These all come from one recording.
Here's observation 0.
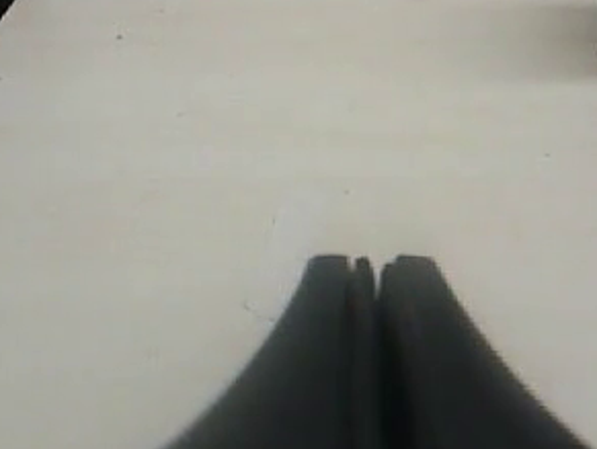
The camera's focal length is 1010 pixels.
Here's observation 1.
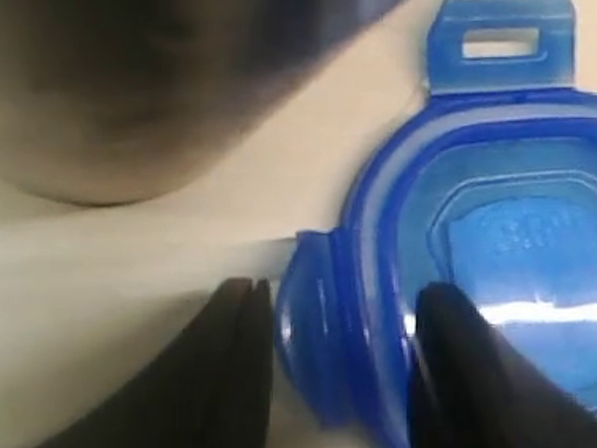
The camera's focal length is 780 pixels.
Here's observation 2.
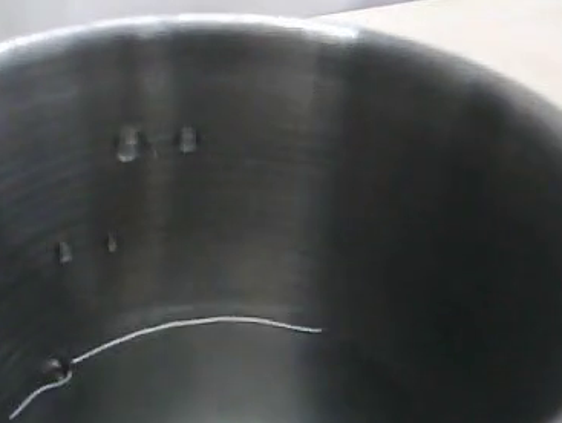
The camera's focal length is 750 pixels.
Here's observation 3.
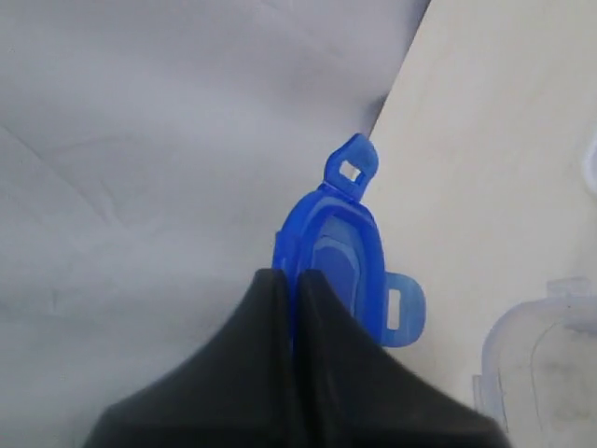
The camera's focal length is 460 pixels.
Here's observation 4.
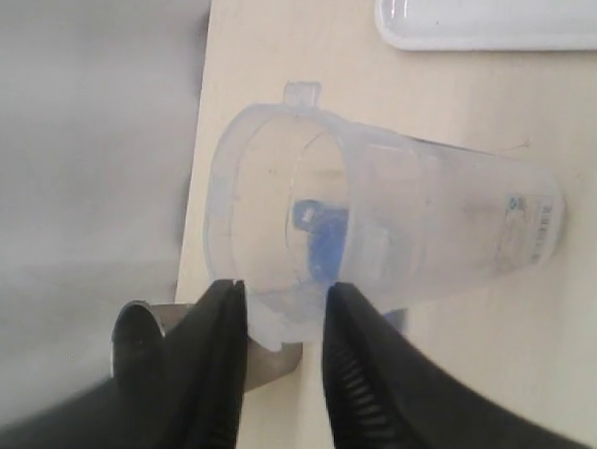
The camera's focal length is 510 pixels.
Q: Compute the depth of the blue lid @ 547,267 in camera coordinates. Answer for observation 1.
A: ~16.0 centimeters
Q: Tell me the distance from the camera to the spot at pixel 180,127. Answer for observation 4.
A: ~51.3 centimeters
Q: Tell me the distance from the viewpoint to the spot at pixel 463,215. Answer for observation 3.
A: ~41.4 centimeters
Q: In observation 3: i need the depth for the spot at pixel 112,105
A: ~37.7 centimeters
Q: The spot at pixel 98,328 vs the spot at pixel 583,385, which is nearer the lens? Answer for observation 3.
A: the spot at pixel 583,385
